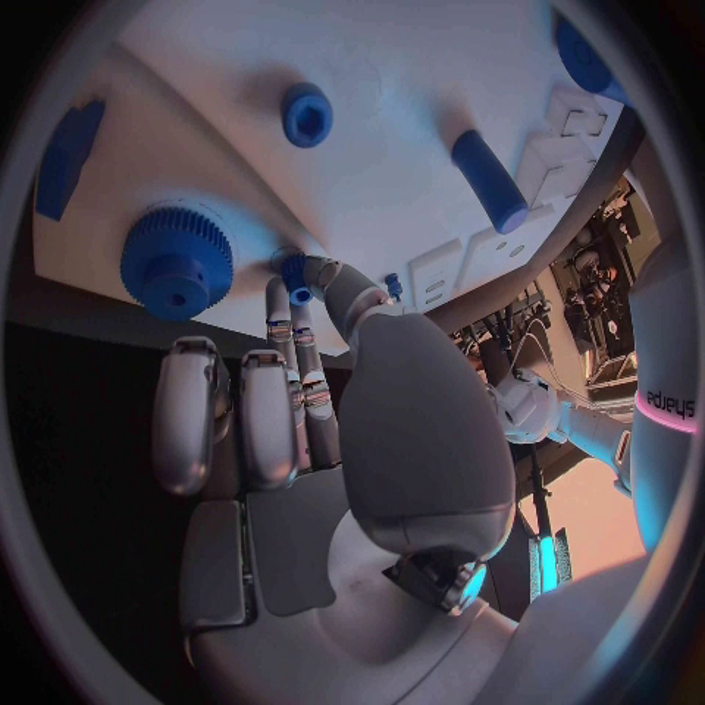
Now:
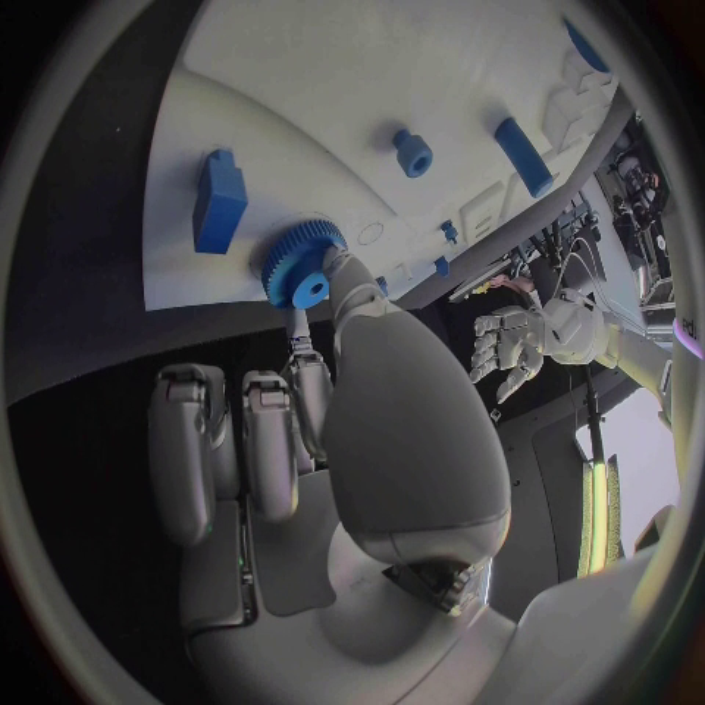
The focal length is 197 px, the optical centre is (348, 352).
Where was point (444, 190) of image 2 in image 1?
[381, 219]
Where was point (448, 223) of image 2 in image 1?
[393, 277]
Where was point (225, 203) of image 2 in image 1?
moved
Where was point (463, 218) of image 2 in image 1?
[411, 274]
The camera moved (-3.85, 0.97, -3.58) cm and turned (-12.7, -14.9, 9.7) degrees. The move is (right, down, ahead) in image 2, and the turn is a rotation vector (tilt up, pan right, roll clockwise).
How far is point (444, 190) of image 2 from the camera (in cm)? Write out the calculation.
Same point in image 1: (381, 219)
Lens distortion: too large to triangulate
Estimated depth ≈ 11.2 cm
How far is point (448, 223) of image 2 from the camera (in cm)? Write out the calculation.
Same point in image 1: (393, 277)
Lens distortion: too large to triangulate
Estimated depth ≈ 18.1 cm
